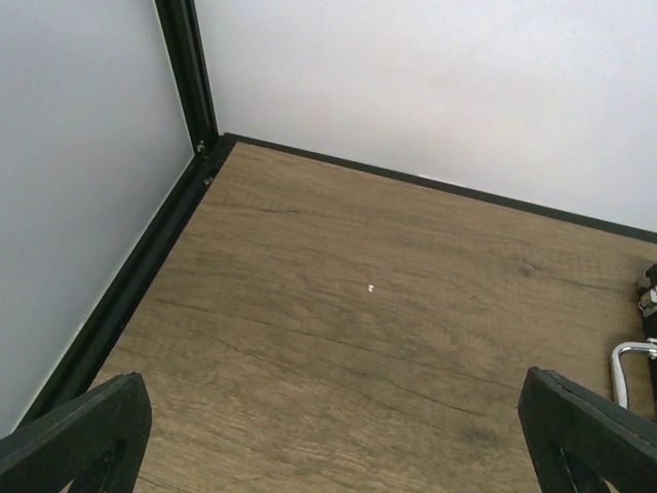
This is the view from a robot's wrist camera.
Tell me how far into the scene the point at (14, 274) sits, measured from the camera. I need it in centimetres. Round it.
The point at (14, 274) sits about 33 centimetres away.
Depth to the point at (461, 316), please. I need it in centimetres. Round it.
Looks like 41 centimetres.
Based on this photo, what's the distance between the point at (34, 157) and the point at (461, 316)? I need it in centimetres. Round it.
My estimate is 41 centimetres.
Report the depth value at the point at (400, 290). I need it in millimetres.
That's 421 millimetres.
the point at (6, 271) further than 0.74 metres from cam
No
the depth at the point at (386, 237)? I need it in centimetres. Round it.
I'd estimate 46 centimetres.
